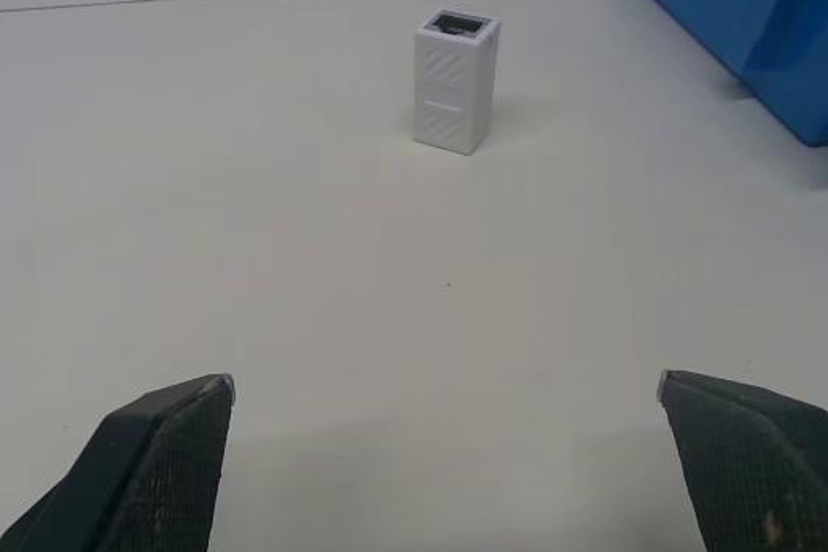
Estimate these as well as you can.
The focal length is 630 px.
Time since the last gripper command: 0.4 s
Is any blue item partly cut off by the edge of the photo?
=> Yes, a blue item is partly cut off by the edge.
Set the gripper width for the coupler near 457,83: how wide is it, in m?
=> 0.025 m
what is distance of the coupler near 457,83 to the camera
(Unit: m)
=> 0.186 m
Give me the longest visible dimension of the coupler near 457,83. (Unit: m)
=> 0.040 m
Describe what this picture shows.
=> A small white rectangular block with an opening in its top stands on a pale surface, with two dark gripper fingers in the foreground and part of a blue object at the upper right.
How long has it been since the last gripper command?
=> It has been 0.4 s since the last gripper command.
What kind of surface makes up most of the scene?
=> It is a smooth, plain, off-white surface.
